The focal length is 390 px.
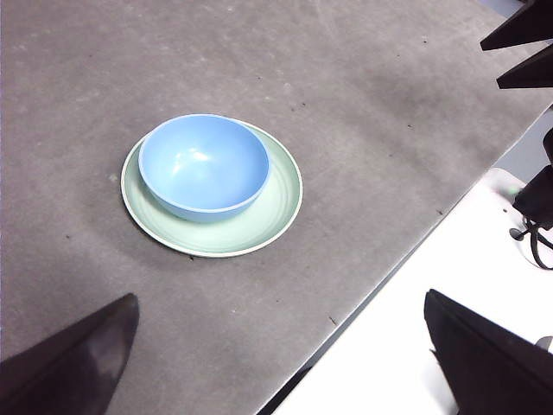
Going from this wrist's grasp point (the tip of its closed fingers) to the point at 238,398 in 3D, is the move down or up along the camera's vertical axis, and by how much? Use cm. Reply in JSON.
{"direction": "down", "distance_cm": 13.6}

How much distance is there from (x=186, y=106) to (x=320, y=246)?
270 mm

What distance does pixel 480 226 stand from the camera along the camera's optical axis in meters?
0.512

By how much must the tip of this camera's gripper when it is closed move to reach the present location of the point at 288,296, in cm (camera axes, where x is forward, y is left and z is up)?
(28.2, -0.4, -6.3)

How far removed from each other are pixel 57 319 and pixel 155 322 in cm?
8.3

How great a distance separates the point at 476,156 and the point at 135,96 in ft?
1.633

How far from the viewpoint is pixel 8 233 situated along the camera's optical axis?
38.7cm

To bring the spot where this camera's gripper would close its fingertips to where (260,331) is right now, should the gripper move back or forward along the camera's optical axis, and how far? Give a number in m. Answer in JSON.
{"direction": "forward", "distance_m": 0.255}

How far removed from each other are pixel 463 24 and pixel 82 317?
886 millimetres

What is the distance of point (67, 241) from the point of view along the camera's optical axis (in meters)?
0.394

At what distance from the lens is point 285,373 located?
360 millimetres

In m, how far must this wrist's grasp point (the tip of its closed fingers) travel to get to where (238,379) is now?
0.262

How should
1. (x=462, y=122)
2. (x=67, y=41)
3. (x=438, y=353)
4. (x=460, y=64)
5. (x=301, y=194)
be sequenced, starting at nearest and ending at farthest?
(x=438, y=353), (x=301, y=194), (x=67, y=41), (x=462, y=122), (x=460, y=64)

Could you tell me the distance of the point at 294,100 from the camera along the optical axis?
58.7cm

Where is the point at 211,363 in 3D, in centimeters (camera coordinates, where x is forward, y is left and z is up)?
(35.4, 6.4, -14.0)

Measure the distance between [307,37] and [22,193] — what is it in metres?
0.508

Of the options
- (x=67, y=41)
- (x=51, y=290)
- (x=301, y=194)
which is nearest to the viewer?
(x=51, y=290)

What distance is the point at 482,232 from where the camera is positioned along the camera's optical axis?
1.661 ft

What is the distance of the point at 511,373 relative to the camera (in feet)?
0.265

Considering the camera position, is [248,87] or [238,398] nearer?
[238,398]

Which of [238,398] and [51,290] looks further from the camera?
[51,290]

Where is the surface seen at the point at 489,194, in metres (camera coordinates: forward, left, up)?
(0.549, -0.287, 0.018)

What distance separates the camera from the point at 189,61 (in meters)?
0.594

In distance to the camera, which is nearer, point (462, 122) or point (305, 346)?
point (305, 346)

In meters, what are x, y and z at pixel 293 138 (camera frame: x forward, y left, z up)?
(0.539, -0.014, 0.095)

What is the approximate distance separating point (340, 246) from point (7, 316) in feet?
1.084

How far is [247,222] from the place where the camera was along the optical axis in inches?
17.38
